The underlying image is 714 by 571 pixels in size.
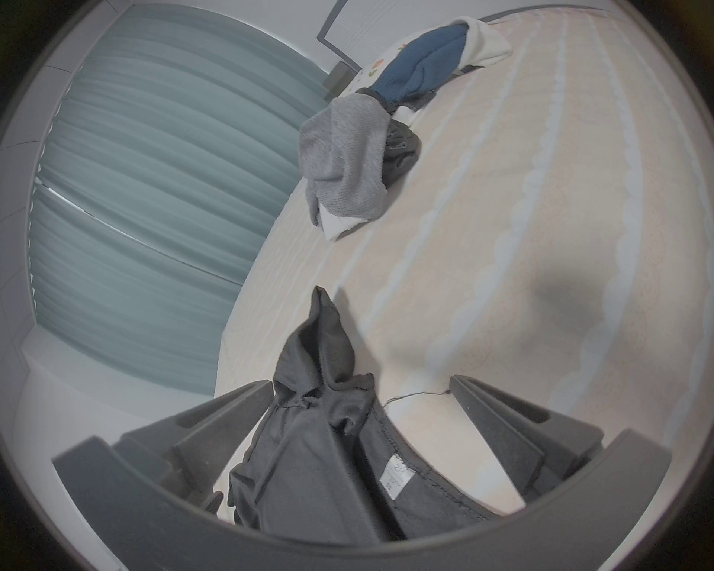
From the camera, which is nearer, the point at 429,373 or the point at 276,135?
the point at 429,373

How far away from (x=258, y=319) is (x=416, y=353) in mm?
476

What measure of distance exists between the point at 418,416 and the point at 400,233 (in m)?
0.161

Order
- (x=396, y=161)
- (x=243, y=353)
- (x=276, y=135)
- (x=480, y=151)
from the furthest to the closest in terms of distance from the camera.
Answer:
1. (x=276, y=135)
2. (x=243, y=353)
3. (x=396, y=161)
4. (x=480, y=151)

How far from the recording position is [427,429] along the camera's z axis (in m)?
0.102

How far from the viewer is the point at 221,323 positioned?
1459mm

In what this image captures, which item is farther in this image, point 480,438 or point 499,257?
point 499,257

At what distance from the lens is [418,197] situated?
18.8 centimetres

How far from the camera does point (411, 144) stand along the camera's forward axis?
0.206 metres

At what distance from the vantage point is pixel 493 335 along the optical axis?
96 millimetres

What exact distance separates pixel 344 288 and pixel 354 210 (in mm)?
92

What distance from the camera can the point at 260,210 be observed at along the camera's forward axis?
1.220 metres

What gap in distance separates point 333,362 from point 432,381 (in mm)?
74

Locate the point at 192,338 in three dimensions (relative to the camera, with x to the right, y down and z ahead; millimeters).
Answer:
(-1492, 482, 1397)

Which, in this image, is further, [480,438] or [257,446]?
[257,446]

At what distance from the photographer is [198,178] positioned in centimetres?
93.3

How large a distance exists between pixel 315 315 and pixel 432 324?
103 millimetres

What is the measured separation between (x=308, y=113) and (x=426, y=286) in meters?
1.580

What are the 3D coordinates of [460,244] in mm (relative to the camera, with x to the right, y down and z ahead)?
(80, -31, 134)

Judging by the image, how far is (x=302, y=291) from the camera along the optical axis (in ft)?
1.046

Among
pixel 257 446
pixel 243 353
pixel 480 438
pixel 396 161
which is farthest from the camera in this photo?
pixel 243 353

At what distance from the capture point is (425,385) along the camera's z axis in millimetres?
116

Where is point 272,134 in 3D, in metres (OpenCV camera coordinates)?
(-0.553, -1.009, 1.008)
